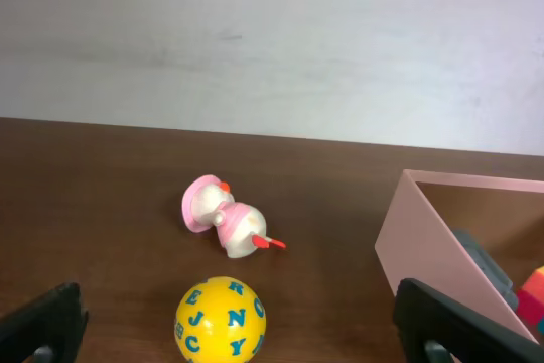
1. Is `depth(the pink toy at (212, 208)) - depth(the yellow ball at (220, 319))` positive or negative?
positive
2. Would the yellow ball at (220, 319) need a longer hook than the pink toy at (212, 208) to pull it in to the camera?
no
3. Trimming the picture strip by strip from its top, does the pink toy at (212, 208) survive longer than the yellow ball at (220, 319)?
no
